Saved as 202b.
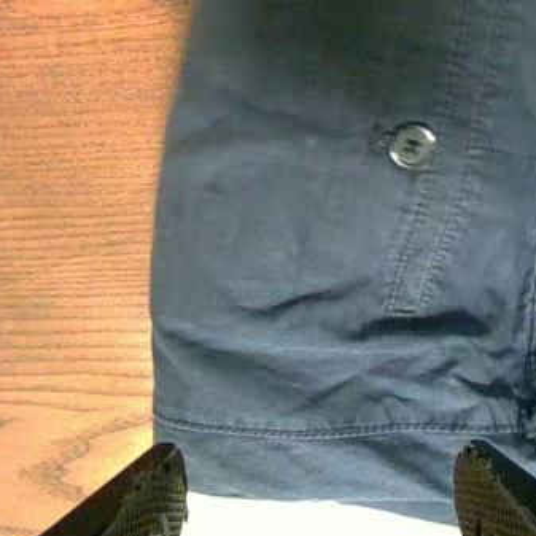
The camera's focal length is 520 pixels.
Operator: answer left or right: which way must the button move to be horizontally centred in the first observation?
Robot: left
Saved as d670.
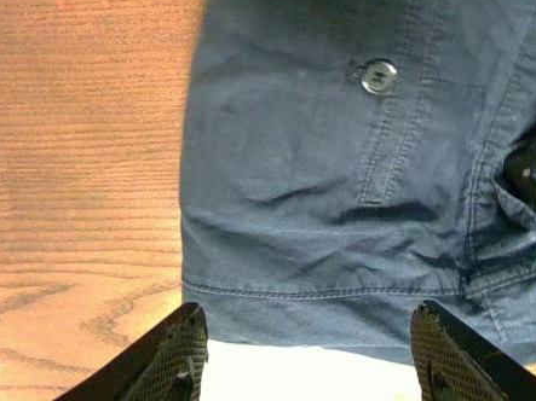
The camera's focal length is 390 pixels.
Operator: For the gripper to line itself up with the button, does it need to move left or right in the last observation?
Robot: right
